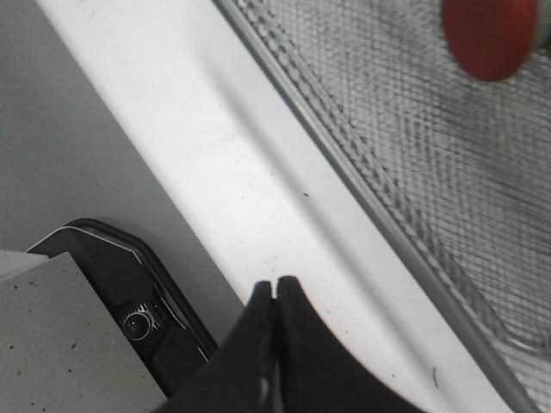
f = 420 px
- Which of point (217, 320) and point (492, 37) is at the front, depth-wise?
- point (492, 37)
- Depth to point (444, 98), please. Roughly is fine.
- ~23 cm
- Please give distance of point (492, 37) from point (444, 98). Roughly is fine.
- ~12 cm
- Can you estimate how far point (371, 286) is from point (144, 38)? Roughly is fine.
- ~19 cm
